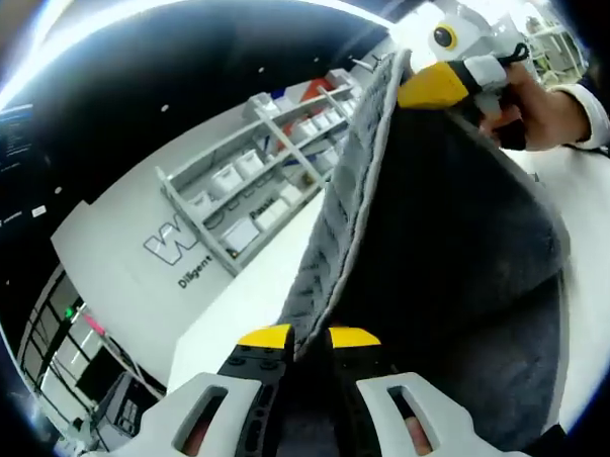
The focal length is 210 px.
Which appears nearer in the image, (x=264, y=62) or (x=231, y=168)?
(x=231, y=168)

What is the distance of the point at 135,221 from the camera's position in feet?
6.652

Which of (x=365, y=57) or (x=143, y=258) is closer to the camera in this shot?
(x=143, y=258)

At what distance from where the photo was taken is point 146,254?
6.670ft

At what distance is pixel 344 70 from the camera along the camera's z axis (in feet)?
15.296

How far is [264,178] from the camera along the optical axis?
307.3 centimetres

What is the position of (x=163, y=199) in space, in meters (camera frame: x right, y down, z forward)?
(-1.799, -0.369, 2.285)

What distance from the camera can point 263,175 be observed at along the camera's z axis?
119.84 inches

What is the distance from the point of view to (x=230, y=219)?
2.695 metres

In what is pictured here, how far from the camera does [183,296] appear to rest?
2164 mm

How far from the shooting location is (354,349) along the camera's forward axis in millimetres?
77

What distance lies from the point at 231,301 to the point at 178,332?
2.101 metres

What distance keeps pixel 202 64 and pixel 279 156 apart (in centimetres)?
158.9

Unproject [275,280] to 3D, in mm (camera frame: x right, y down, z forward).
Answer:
(-71, 125, 504)

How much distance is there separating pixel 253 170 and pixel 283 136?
66.2 cm

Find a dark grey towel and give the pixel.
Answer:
[452, 231]

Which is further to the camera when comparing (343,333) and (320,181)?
(320,181)

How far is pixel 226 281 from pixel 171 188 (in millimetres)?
1298
